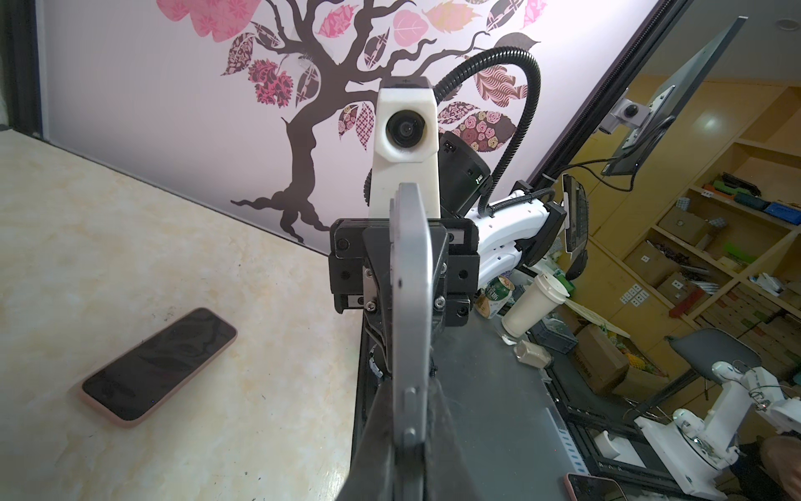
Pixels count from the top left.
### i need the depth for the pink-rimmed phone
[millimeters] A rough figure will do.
339

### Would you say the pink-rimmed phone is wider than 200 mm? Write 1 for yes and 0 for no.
0

